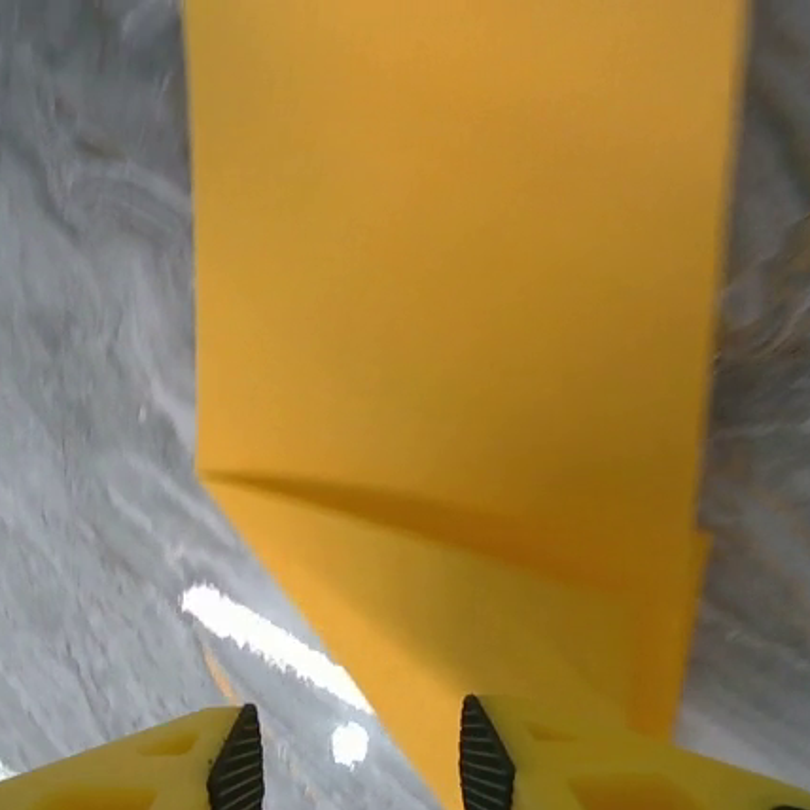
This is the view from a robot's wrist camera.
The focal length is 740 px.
How close are the fingertips to the partly orange paper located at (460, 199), distance-wise, in cm? Around 8.8 cm to the partly orange paper.
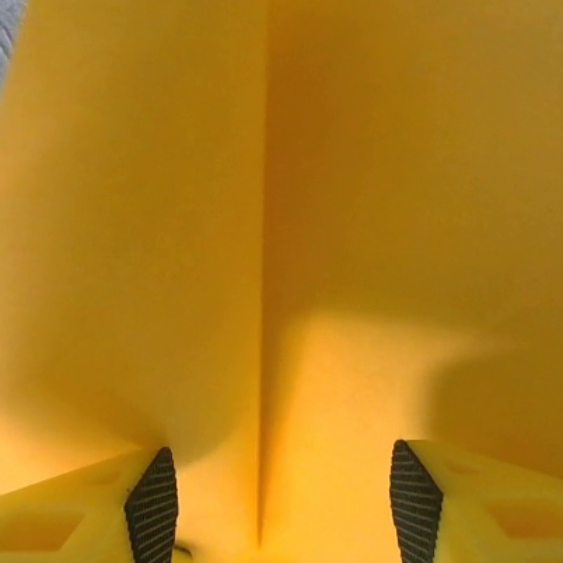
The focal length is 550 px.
How close are the fingertips to the partly orange paper located at (440, 262), distance-wise, in cm? Around 4.4 cm to the partly orange paper located at (440, 262).
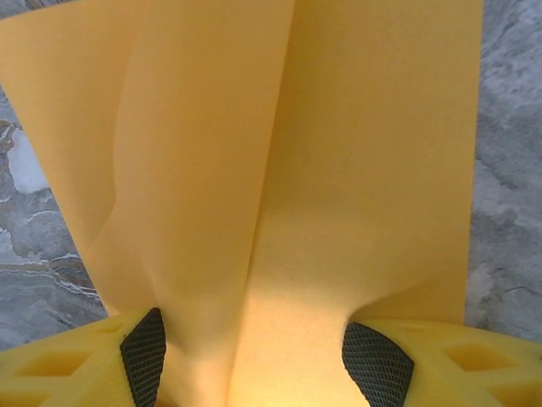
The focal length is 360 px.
How close are the fingertips to the paper located at (254, 144), distance-wise, in cm? Around 4.9 cm to the paper located at (254, 144).
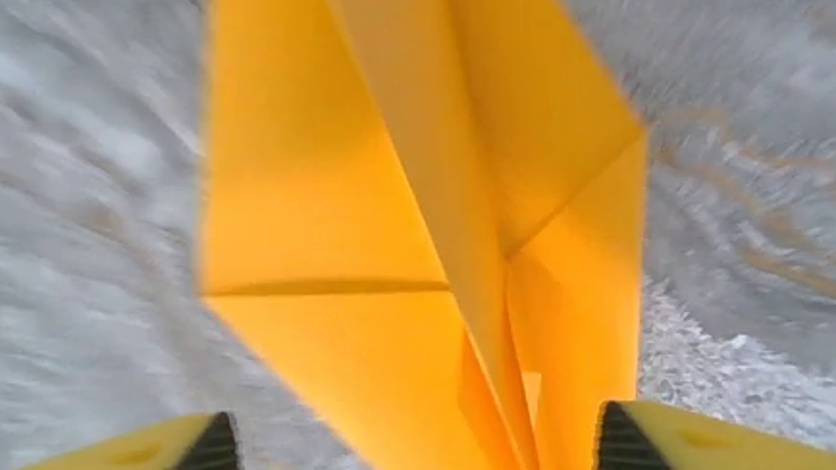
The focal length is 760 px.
How close are the fingertips to the partly orange paper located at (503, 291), distance-wise, in cm? Around 6.7 cm to the partly orange paper.
